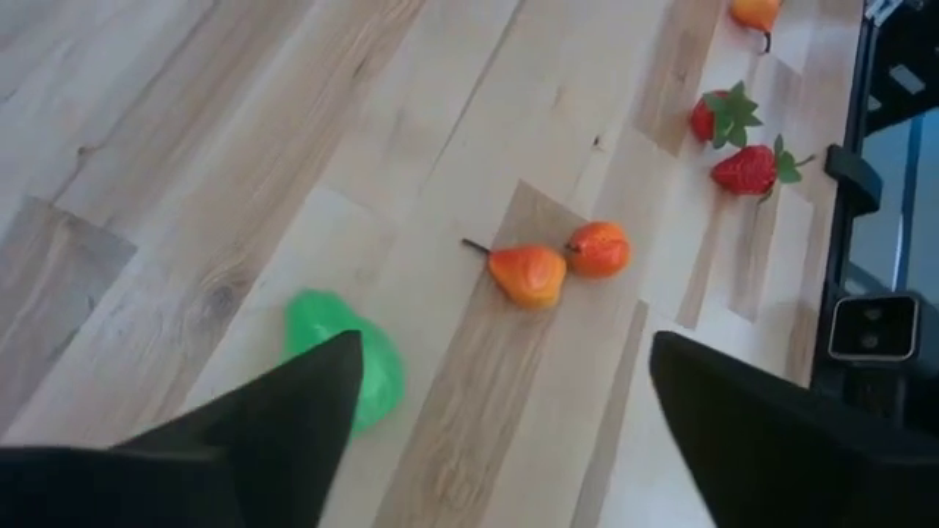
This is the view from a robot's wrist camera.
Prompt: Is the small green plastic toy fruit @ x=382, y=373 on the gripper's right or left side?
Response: left

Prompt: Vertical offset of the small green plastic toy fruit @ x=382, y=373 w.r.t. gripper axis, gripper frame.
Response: down by 47mm

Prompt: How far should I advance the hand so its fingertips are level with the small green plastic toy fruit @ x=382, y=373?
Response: about 65mm

